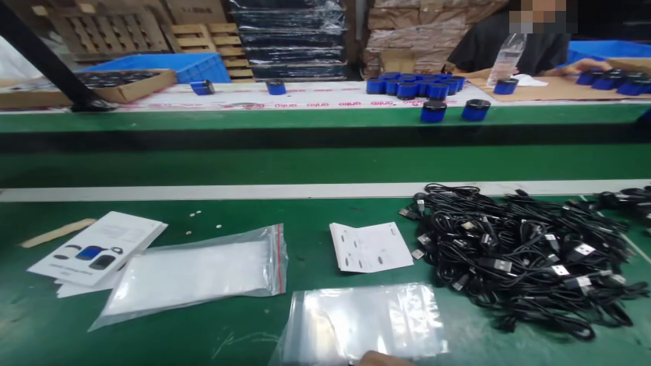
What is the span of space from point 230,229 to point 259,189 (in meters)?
0.102

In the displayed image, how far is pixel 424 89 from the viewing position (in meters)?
0.706

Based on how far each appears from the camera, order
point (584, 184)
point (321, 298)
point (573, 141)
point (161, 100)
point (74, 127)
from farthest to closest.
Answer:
point (161, 100) → point (74, 127) → point (573, 141) → point (584, 184) → point (321, 298)

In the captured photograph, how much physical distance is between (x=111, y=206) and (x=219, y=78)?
135.4 cm

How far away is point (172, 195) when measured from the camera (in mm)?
441

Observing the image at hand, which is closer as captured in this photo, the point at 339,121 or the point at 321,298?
the point at 321,298

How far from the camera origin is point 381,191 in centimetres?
39.3

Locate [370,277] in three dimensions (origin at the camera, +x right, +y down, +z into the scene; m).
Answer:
(0.054, 0.146, 0.282)

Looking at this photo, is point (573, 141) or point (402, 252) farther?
point (573, 141)

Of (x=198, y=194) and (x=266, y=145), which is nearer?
(x=198, y=194)

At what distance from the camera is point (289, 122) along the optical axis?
0.666 m

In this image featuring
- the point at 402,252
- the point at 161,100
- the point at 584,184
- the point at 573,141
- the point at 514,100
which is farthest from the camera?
the point at 161,100

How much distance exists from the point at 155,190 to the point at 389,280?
16.46 inches

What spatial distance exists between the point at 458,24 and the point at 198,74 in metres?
2.772

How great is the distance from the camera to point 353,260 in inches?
11.20

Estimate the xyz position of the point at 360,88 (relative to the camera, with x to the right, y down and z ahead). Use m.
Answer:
(0.126, -0.435, 0.830)

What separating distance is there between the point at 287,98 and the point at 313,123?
0.749 ft

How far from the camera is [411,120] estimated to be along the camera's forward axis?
631 millimetres

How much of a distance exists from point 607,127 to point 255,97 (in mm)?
1013

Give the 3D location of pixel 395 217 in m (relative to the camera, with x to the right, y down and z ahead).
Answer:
(0.104, 0.066, 0.346)

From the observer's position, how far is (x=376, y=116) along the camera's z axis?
25.96 inches

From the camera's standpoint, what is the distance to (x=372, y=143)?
640mm

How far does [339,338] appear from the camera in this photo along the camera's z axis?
0.237 meters
